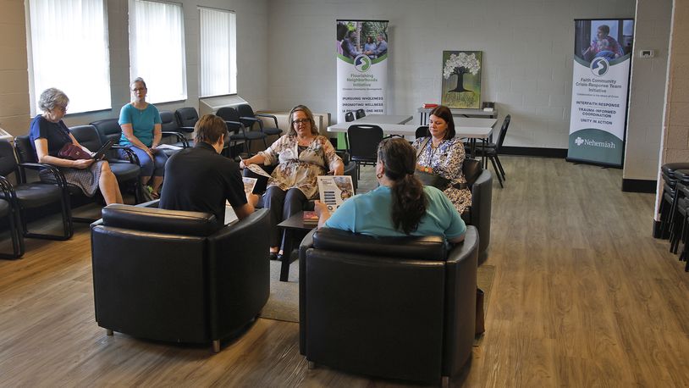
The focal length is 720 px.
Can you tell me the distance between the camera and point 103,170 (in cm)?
617

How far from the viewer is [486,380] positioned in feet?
11.2

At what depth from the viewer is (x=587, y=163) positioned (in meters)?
10.1

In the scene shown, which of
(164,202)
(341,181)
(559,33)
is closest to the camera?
(164,202)

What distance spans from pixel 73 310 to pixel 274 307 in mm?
1197

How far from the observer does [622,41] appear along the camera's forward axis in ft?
31.3

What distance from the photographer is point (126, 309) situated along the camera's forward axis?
3.67 m

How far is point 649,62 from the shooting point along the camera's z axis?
795 centimetres

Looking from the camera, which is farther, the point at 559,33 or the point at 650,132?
the point at 559,33

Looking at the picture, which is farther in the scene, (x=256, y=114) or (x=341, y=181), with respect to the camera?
(x=256, y=114)

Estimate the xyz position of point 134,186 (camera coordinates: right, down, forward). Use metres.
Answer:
(-2.11, -0.07, 7.21)

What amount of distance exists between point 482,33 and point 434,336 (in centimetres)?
847

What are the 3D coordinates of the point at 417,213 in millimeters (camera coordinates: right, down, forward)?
(323, 84, 3172)

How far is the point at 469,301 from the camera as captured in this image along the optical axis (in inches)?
134

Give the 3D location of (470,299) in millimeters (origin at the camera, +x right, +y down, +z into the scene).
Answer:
(598, 501, 3418)

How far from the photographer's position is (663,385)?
3.38 meters

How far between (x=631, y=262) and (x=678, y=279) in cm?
46

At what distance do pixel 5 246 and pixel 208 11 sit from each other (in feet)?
17.7

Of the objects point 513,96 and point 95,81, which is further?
point 513,96

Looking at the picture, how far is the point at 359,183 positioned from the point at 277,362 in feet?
17.0

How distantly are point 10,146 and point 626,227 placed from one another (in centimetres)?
538

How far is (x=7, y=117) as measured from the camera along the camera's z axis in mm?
6086

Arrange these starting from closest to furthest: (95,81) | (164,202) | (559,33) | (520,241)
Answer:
(164,202), (520,241), (95,81), (559,33)
